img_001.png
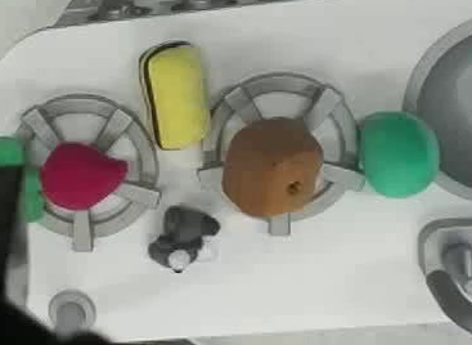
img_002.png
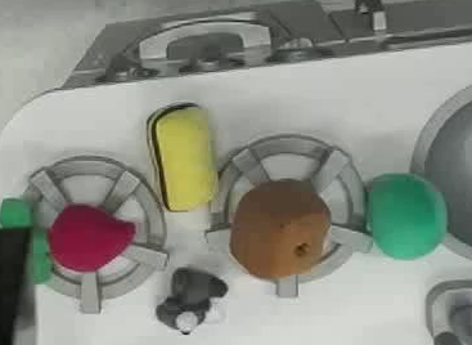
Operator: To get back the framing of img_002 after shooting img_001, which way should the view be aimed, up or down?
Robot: up
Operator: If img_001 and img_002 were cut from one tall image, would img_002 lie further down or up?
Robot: up
